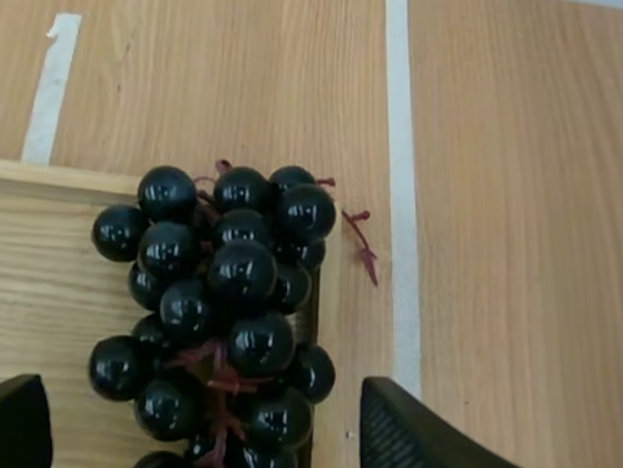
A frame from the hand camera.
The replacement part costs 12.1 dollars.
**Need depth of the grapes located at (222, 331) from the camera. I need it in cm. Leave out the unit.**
17.6

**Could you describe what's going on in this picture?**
A bunch of shiny, dark artificial-looking grapes with reddish stems rests on the edge of a shallow wooden tray or box. The surface around it is light wood grain with strips of pale tape on it. Dark gripper fingers poke in at the bottom of the view.

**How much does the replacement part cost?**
12.1 dollars

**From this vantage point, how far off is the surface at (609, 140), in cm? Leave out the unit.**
29.4

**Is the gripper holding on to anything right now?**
No, the gripper doesn't appear to be holding anything.

